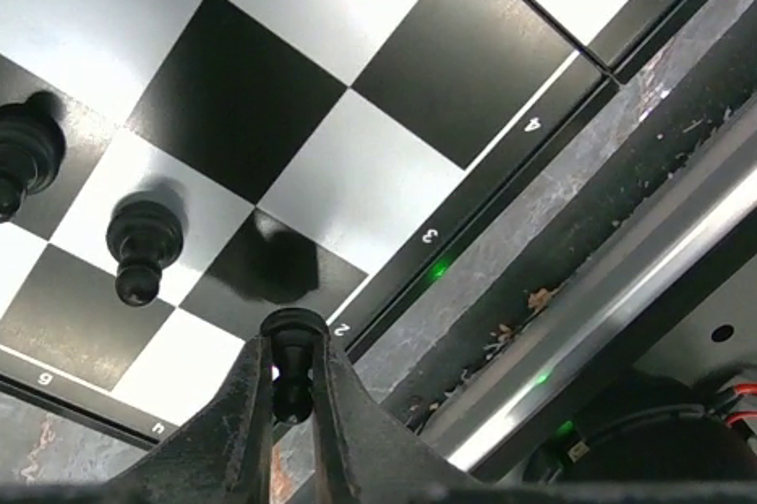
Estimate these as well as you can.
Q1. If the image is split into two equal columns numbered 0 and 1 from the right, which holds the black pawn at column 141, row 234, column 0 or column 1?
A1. Column 1

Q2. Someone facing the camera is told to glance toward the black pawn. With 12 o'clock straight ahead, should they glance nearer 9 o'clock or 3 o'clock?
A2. 3 o'clock

